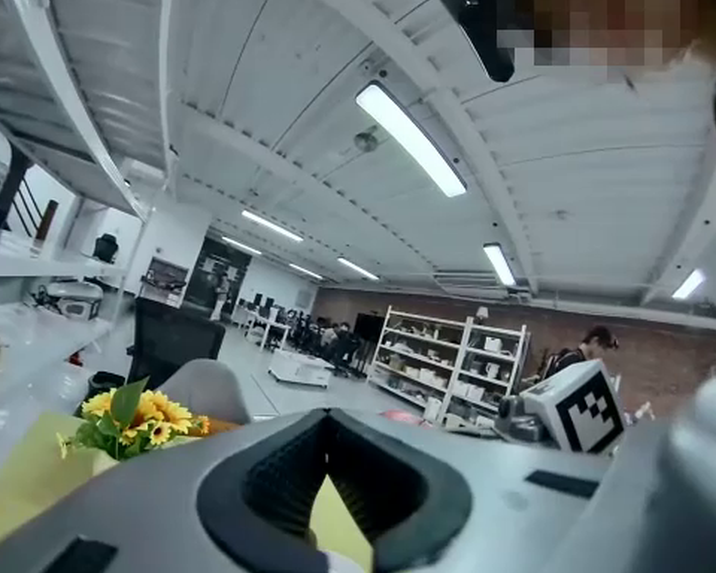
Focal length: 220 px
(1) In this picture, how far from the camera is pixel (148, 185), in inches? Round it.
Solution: About 133 in
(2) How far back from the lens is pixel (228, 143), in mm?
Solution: About 2111 mm
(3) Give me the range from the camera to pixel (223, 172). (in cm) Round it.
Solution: About 295 cm
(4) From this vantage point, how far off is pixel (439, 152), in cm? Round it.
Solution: About 155 cm
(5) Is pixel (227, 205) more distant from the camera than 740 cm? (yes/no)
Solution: No
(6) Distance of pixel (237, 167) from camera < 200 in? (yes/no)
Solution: Yes
